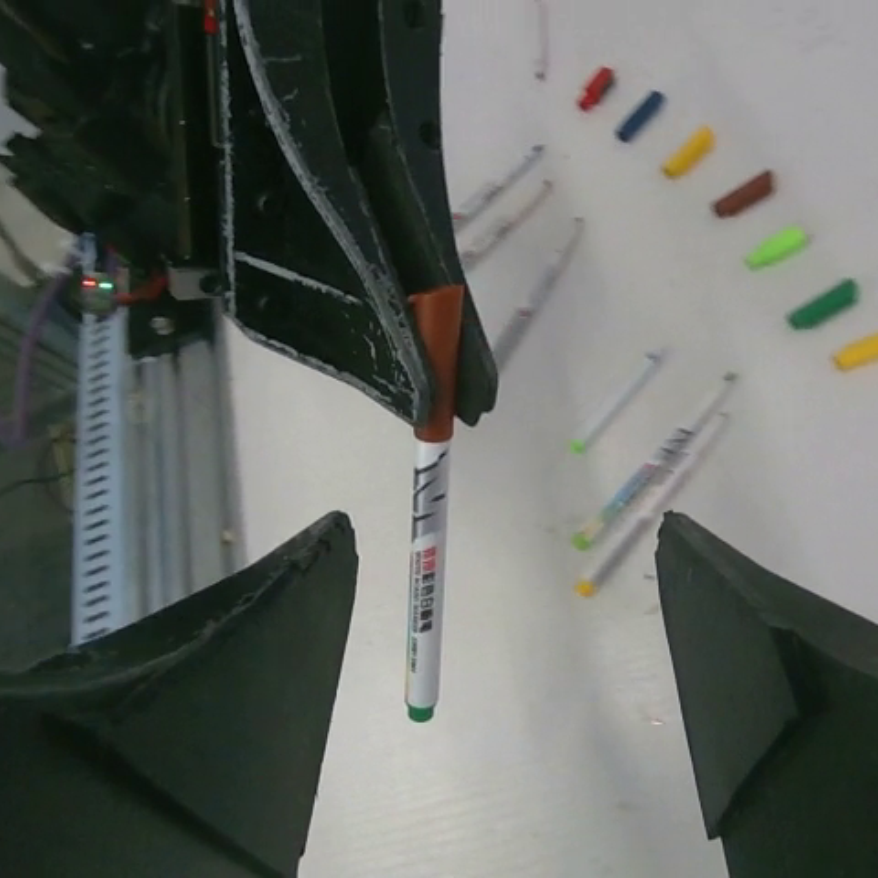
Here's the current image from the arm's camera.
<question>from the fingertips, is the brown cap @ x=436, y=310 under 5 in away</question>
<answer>yes</answer>
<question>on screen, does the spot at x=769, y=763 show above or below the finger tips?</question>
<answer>below</answer>
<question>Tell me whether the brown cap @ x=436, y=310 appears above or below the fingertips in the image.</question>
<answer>above</answer>
